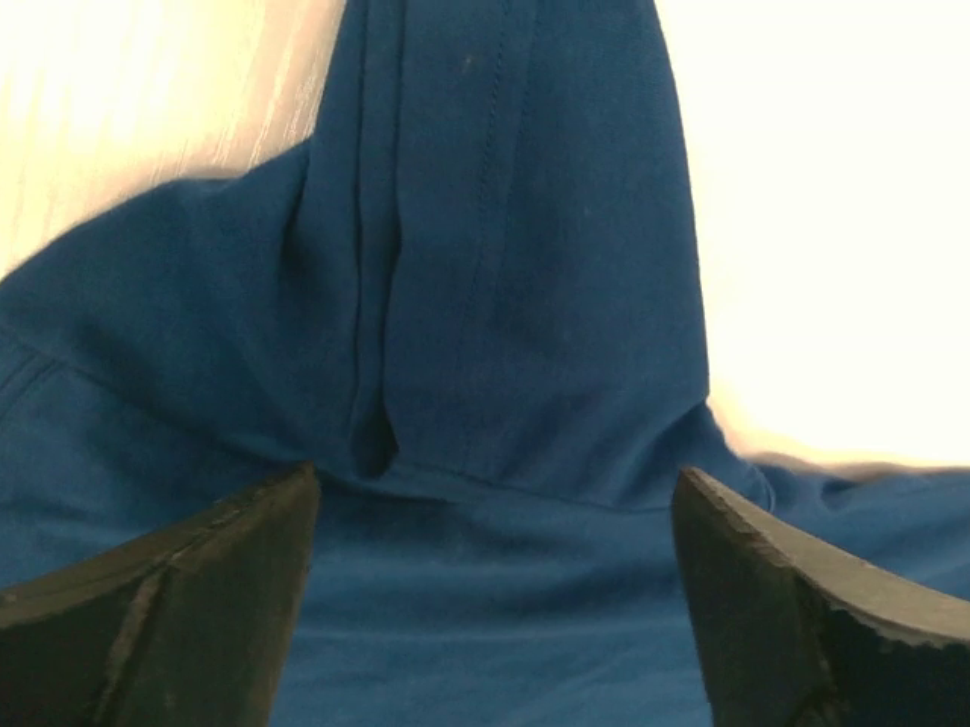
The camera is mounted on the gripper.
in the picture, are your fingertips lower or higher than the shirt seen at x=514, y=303 lower
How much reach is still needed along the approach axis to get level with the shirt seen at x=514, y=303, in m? 0.037 metres
